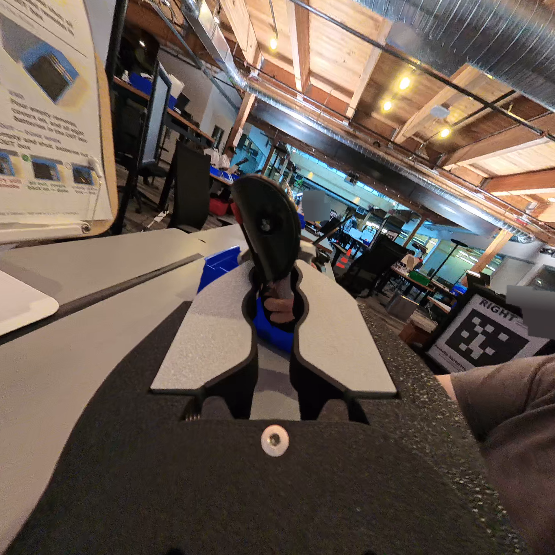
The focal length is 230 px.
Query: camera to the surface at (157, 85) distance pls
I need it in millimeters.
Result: 729 millimeters
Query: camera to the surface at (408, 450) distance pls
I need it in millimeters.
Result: 49 millimeters
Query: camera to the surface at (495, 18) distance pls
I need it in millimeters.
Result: 1633 millimeters
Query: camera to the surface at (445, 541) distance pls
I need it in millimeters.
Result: 38 millimeters
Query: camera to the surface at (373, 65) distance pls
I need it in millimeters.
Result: 3362 millimeters
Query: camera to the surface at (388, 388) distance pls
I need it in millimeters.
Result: 64 millimeters
